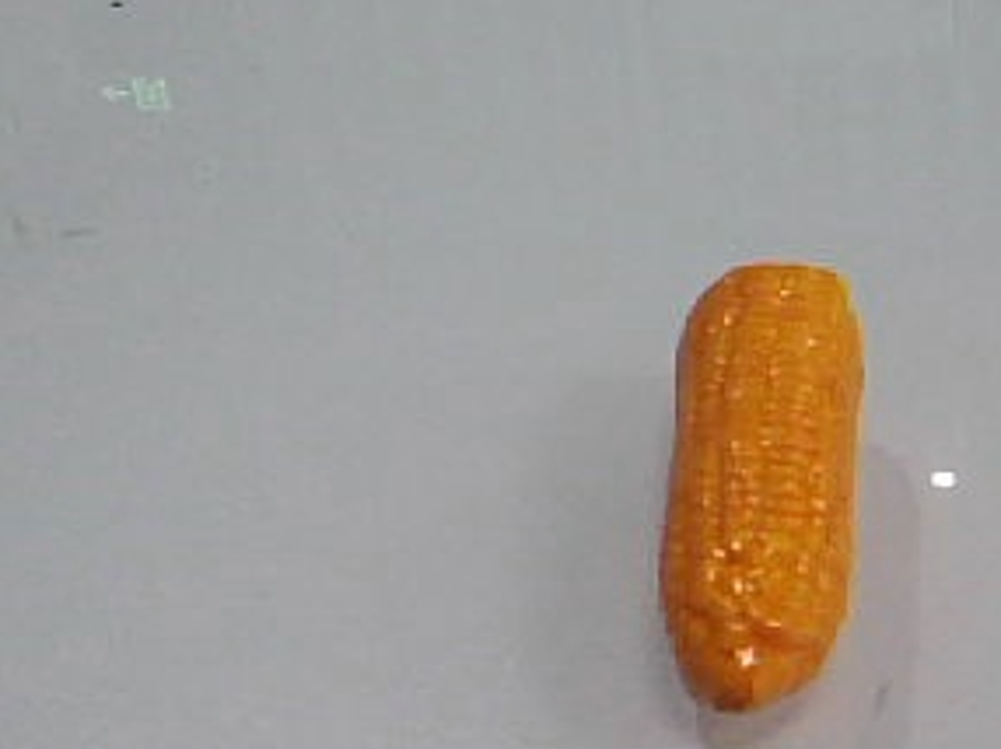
Q1. Edge to edge, how wide is the corn at (x=761, y=530)?
[A] 3.7 cm
[B] 1.2 cm
[C] 2.1 cm
A1. [A] 3.7 cm

Q2. If I'm looking through this camera, how far away is the corn at (x=761, y=530)?
[A] 34.0 cm
[B] 21.5 cm
[C] 13.6 cm
A2. [A] 34.0 cm

